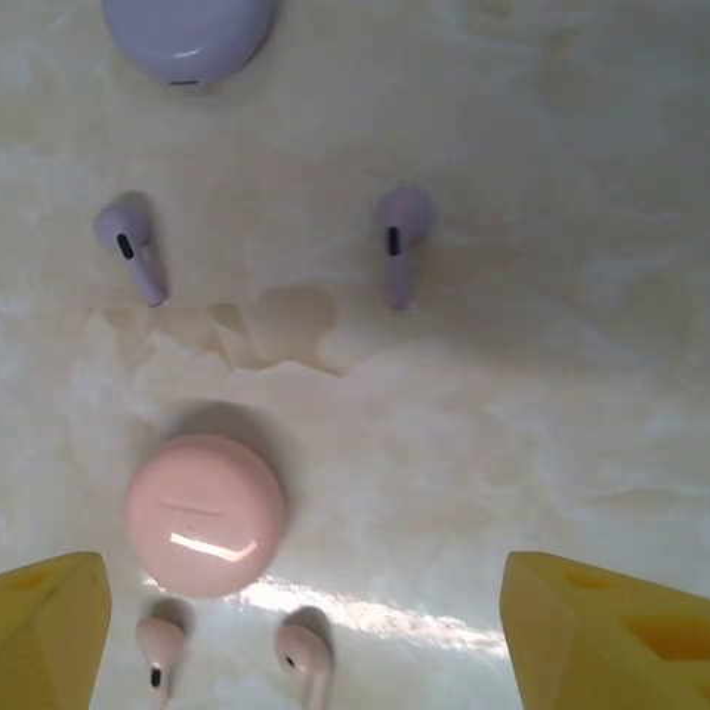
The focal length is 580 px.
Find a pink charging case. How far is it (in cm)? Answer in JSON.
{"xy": [204, 502], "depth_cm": 16.8}
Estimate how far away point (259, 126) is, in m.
0.175
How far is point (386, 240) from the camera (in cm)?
15.7
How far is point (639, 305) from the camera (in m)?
0.159
